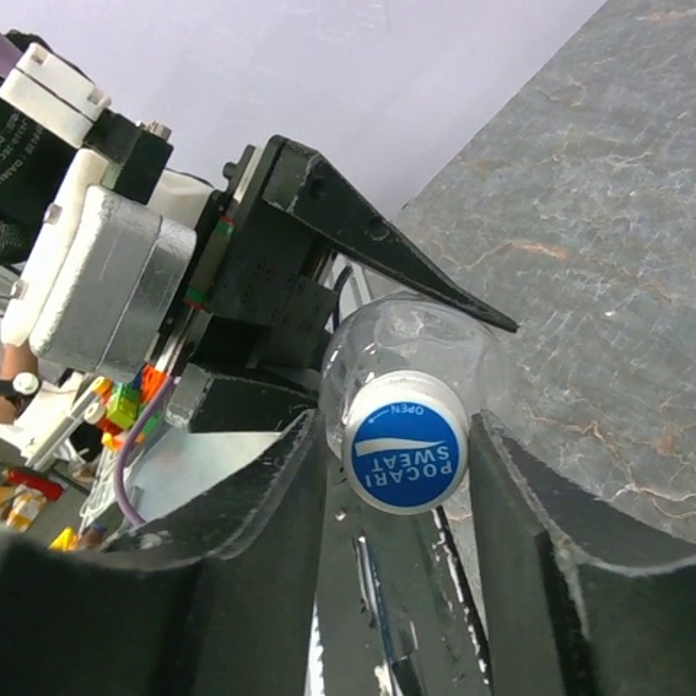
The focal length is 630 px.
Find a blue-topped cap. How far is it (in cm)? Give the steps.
Position in the image: (405, 461)
Opposite edges: (405, 370), (405, 514)
Size in the image = 514 − 370 = 144 px
Physical size ≈ 3.2 cm
Distance = focal length × physical size / size in the image = 630 × 3.2 / 144 = 14.0 cm
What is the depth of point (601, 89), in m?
0.556
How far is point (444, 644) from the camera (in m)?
0.347
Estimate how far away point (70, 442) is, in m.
1.427
